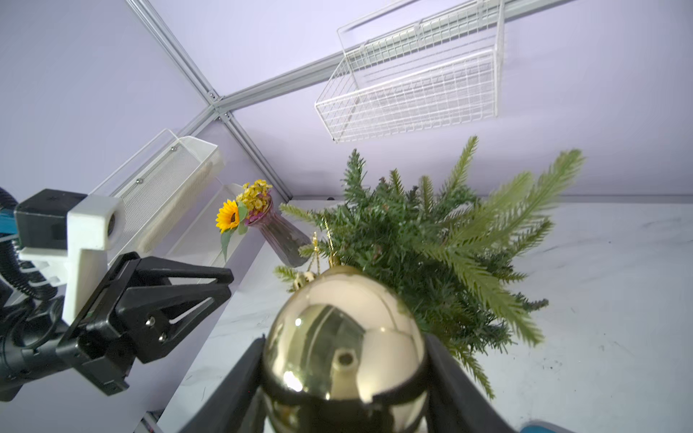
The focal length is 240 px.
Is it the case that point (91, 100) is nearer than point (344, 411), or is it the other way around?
point (344, 411)

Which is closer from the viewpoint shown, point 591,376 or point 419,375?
point 419,375

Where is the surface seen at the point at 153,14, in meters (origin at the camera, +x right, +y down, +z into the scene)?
(-0.471, -0.458, 0.604)

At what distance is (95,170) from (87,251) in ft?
1.76

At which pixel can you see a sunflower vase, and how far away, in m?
(277,232), 0.674 m

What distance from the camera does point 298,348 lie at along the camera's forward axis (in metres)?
0.07

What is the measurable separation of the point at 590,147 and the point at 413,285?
1.659 ft

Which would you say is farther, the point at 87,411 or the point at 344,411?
the point at 87,411

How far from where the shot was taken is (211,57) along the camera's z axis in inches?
25.49

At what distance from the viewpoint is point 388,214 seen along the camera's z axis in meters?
0.21

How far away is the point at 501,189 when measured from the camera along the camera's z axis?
186 mm

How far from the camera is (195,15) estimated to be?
576 mm

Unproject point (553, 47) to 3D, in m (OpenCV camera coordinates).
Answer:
(0.333, -0.241, 0.380)

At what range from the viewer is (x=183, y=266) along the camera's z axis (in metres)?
0.24

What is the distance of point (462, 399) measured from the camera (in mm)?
64

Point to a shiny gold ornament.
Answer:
(343,337)

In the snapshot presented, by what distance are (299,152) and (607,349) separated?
2.586ft

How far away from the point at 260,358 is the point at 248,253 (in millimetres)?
831

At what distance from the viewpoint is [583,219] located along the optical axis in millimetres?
487
